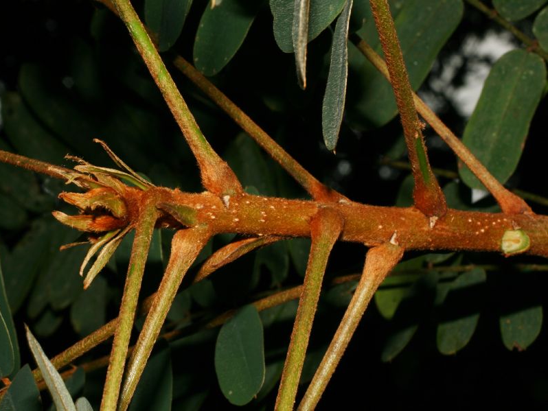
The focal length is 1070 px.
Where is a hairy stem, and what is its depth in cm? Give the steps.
Pixel: (452, 142)
Endpoints: (352, 36), (520, 212)
Apparent size = √((520 − 352)² + (212 − 36)²) = 243 px
Physical size ≈ 5.8 cm
Depth = focal length × physical size / apparent size = 1070 × 5.8 / 243 = 25.5 cm
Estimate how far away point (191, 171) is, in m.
0.323
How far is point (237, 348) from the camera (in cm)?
25.6
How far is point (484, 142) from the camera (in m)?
0.298
